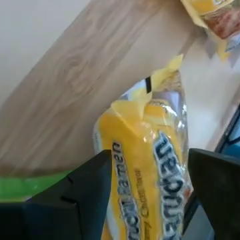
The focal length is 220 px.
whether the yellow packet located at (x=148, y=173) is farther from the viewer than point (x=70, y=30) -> No.
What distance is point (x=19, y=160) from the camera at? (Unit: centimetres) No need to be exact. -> Approximately 14 centimetres.
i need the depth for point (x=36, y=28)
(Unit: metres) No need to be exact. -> Approximately 0.13 metres.
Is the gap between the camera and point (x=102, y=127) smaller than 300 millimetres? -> Yes.
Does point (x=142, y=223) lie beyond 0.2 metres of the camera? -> No.
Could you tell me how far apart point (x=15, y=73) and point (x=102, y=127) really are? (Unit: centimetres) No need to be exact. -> Approximately 6 centimetres.
